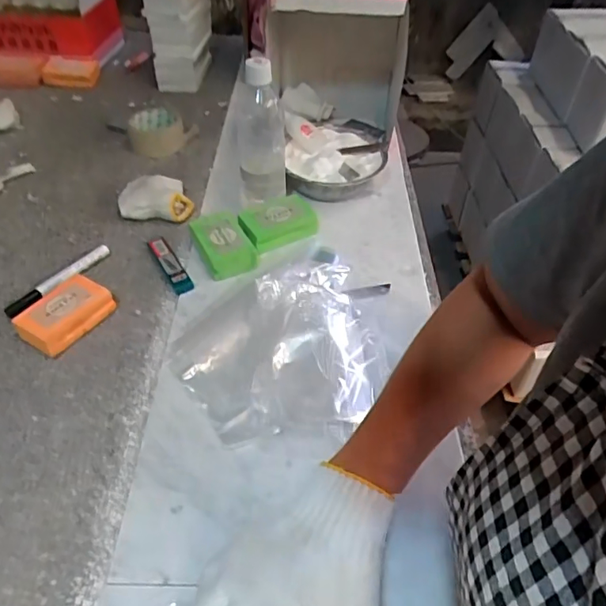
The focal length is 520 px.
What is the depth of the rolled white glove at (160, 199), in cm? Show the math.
Edges: (117, 199), (194, 204)
Actual size ≈ 11.0 cm
Size in pixels = sqrt((194 - 117)^2 + (204 - 199)^2) = 77 px
Distance from the camera = focal length * actual size / size in pixels = 520 * 11.0 / 77 = 74.3 cm
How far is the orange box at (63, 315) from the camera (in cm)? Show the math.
Edges: (26, 342), (104, 286)
Actual size ≈ 10.9 cm
Size in pixels = sqrt((104 - 26)^2 + (342 - 286)^2) = 96 px
Distance from the camera = focal length * actual size / size in pixels = 520 * 10.9 / 96 = 59.0 cm
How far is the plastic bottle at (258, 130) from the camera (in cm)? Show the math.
Edges: (252, 57), (267, 200)
Actual size ≈ 18.6 cm
Size in pixels = sqrt((267 - 252)^2 + (200 - 57)^2) = 144 px
Distance from the camera = focal length * actual size / size in pixels = 520 * 18.6 / 144 = 67.2 cm
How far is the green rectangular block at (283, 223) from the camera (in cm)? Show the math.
Edges: (245, 234), (314, 210)
Actual size ≈ 9.7 cm
Size in pixels = sqrt((314 - 245)^2 + (234 - 210)^2) = 73 px
Distance from the camera = focal length * actual size / size in pixels = 520 * 9.7 / 73 = 69.1 cm
